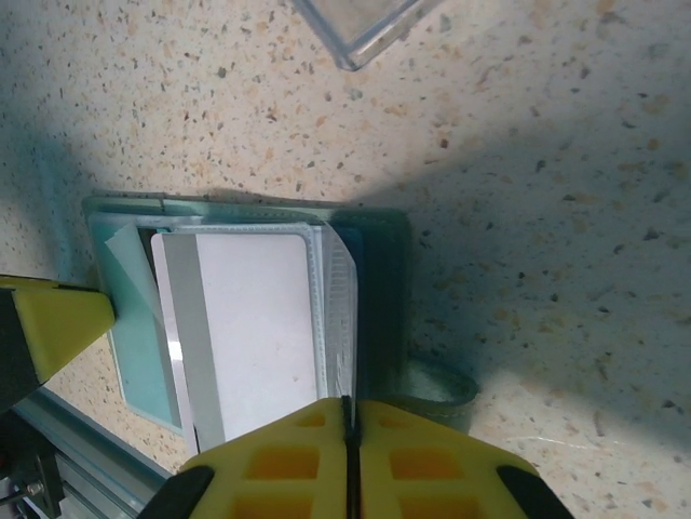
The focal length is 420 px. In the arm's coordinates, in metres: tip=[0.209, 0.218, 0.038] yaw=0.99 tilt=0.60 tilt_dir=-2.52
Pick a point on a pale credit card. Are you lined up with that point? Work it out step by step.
Pale credit card: at (254, 325)
Where the gripper would land if lowered straight down: (412, 363)
Error right in the image ~ -0.053 m
Error up in the image ~ 0.002 m
Image right, in the arm's axes = (cos(yaw), sin(yaw)) = (cos(0.99), sin(0.99)) = (0.549, 0.836)
Image up, in the arm's axes = (-sin(yaw), cos(yaw)) = (-0.836, 0.549)
Move = error right * image right + error up * image up = -0.053 * (0.549, 0.836) + 0.002 * (-0.836, 0.549) = (-0.031, -0.043) m
New position = tip + move = (0.209, 0.218) + (-0.031, -0.043) = (0.178, 0.175) m
Length of the move = sqrt((-0.031)**2 + (-0.043)**2) = 0.053 m
Lined up (within 0.02 m)? 0.053 >= 0.02, so no
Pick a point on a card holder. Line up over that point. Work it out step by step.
Card holder: at (378, 229)
Where the gripper would land if lowered straight down: (412, 363)
Error right in the image ~ -0.011 m
Error up in the image ~ 0.037 m
Image right, in the arm's axes = (cos(yaw), sin(yaw)) = (cos(0.99), sin(0.99)) = (0.549, 0.836)
Image up, in the arm's axes = (-sin(yaw), cos(yaw)) = (-0.836, 0.549)
Move = error right * image right + error up * image up = -0.011 * (0.549, 0.836) + 0.037 * (-0.836, 0.549) = (-0.037, 0.011) m
New position = tip + move = (0.209, 0.218) + (-0.037, 0.011) = (0.172, 0.229) m
Length of the move = sqrt((-0.037)**2 + 0.011**2) = 0.039 m
Lined up to begin with (within 0.02 m)? 0.039 >= 0.02, so no
